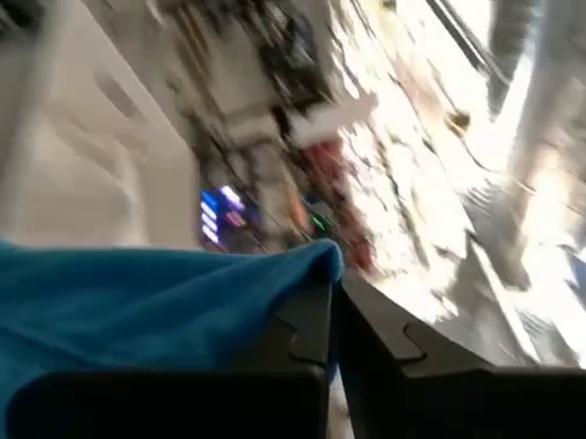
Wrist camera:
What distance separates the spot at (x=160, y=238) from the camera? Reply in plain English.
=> About 20.0 inches from the camera.
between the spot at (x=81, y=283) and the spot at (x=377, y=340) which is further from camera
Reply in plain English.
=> The spot at (x=81, y=283) is more distant.
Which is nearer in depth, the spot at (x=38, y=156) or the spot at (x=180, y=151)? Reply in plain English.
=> The spot at (x=38, y=156) is closer to the camera.
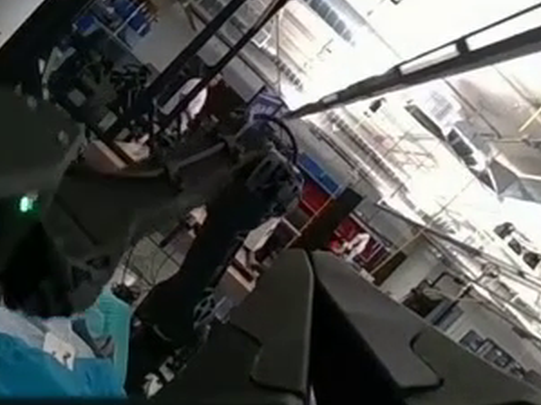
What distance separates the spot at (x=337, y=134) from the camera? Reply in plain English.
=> About 202.0 inches from the camera.
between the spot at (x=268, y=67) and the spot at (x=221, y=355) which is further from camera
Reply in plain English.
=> The spot at (x=268, y=67) is more distant.
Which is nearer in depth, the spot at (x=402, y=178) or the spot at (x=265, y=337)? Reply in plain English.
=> The spot at (x=265, y=337) is closer to the camera.
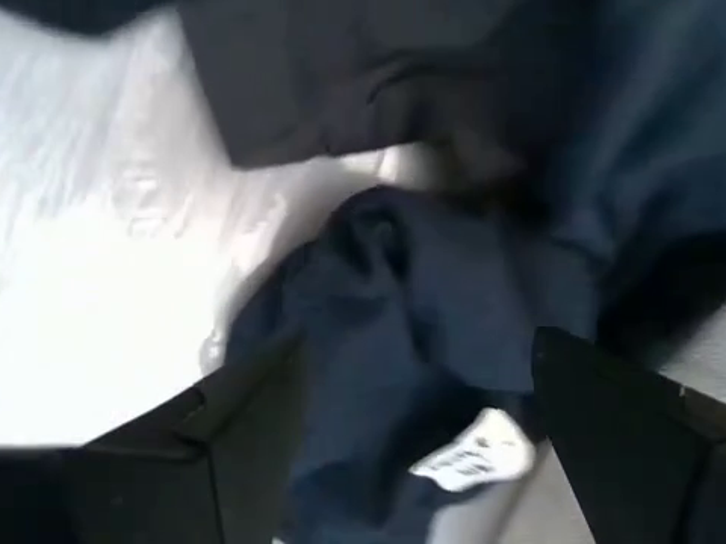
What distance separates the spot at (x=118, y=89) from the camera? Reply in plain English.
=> About 7.1 inches from the camera.
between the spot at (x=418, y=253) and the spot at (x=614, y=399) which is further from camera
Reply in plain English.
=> The spot at (x=418, y=253) is more distant.
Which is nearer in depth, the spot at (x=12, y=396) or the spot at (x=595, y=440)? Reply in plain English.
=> The spot at (x=595, y=440) is closer to the camera.
